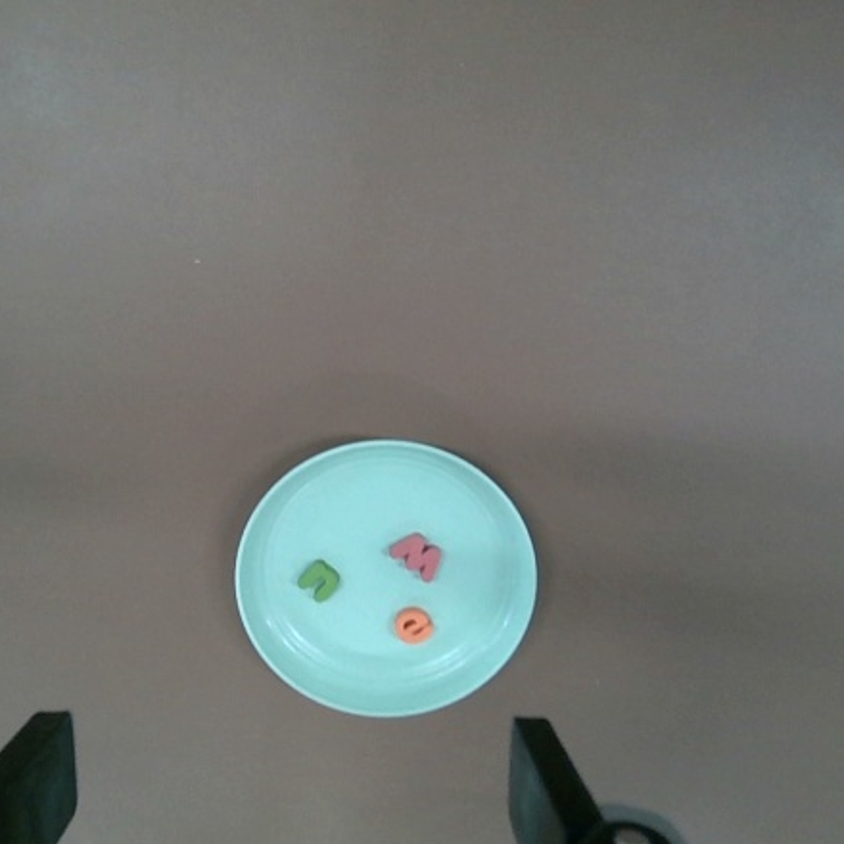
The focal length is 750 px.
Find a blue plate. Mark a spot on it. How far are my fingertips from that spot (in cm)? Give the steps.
Where the fingertips would meet: pixel (299, 733), depth ≈ 16.4 cm
Blue plate: pixel (357, 497), depth ≈ 49.5 cm
Ahead = object depth − fingertip depth = 49.5 − 16.4 = 33.1 cm
Right of the fingertips ≈ 1.7 cm
Down from the fingertips ≈ -3.7 cm
Straight-line distance = √(ahead² + right² + down²) = √(33.1² + 1.7² + (-3.7)²) = 33.3 cm
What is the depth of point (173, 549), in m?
0.516
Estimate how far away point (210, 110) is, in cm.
44.2
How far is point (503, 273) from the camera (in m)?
0.458
